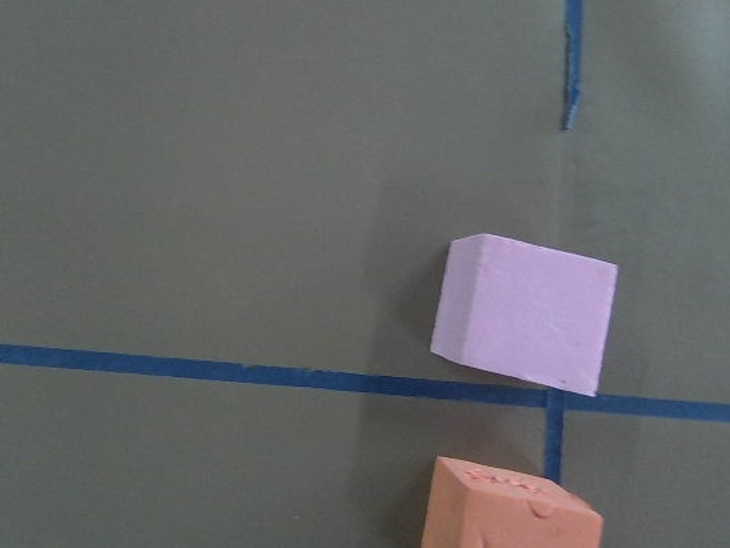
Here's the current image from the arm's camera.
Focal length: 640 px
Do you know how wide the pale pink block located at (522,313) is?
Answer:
7.3cm.
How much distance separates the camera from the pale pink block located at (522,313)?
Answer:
27.8cm.
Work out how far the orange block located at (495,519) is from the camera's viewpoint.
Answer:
26.5cm.
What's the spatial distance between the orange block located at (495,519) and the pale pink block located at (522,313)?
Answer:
8.7cm.
